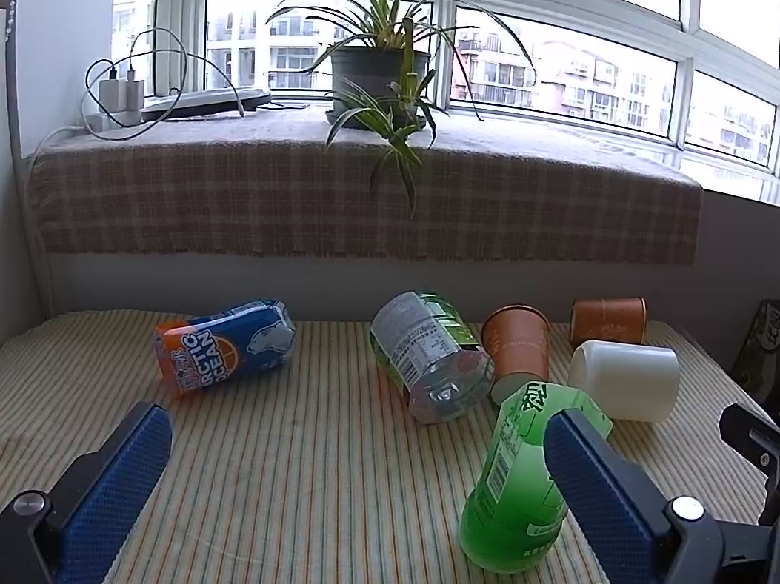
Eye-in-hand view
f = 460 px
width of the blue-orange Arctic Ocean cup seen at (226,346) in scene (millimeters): 58
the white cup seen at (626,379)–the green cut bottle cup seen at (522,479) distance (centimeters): 21
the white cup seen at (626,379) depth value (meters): 0.34
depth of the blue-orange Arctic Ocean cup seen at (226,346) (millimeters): 382
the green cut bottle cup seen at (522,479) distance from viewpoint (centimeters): 21
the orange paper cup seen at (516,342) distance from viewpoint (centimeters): 39
